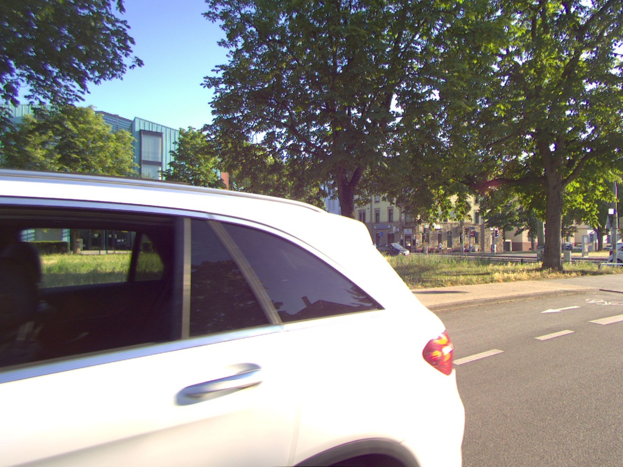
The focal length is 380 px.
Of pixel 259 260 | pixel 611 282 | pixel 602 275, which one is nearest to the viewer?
pixel 259 260

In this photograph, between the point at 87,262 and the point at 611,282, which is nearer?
the point at 87,262

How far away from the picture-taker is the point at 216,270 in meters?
2.63

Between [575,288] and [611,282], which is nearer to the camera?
[575,288]

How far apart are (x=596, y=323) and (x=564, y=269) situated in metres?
9.83

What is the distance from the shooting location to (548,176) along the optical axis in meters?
15.0

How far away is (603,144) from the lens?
14.3m

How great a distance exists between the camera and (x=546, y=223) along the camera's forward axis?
15.1m

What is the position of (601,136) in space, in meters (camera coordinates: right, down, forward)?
(10.47, -3.39, 13.68)

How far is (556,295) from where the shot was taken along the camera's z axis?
9007mm

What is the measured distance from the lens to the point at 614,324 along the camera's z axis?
20.3 feet

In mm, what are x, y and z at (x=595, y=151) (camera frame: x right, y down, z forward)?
(10826, -3006, 14399)

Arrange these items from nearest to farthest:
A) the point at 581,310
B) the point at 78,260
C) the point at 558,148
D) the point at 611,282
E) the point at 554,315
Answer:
the point at 78,260
the point at 554,315
the point at 581,310
the point at 611,282
the point at 558,148

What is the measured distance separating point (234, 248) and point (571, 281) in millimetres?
12056

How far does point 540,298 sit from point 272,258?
8284 millimetres

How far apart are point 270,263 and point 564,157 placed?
18571mm

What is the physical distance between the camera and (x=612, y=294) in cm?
921

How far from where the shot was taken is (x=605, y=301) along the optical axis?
26.9 ft

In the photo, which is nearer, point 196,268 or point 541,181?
point 196,268

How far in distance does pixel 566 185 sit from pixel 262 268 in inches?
665

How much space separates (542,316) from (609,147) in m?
11.8

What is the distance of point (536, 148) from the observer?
15268mm

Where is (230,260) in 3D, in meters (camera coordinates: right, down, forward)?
(-0.56, 0.17, 2.63)
